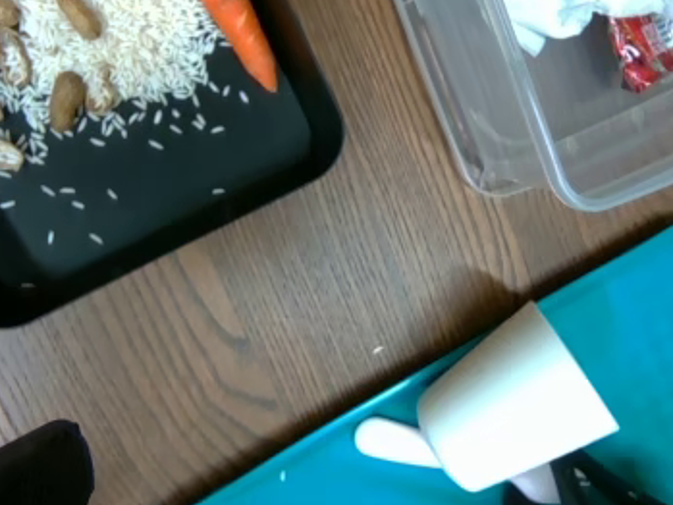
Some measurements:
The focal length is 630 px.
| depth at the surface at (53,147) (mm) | 308 |
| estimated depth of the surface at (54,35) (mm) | 296 |
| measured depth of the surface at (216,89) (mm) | 317 |
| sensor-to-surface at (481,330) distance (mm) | 365 |
